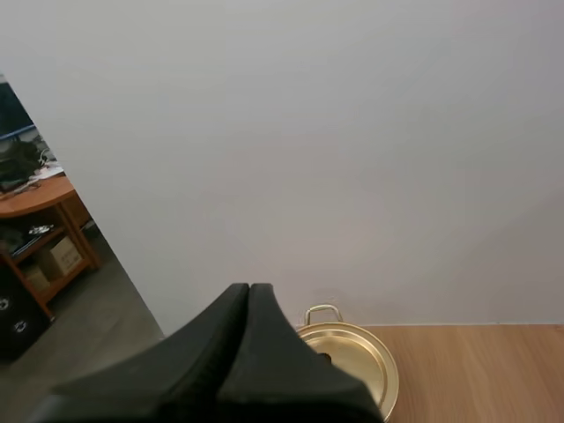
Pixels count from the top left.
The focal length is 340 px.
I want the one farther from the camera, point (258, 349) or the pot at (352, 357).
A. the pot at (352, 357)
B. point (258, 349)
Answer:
A
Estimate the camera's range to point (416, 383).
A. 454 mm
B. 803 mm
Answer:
A
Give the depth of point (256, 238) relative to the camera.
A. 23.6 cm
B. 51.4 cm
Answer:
B
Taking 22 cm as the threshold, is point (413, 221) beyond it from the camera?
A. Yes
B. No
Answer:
A
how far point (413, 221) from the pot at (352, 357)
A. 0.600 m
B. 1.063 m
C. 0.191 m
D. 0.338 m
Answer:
C
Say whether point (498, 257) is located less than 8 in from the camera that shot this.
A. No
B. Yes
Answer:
A
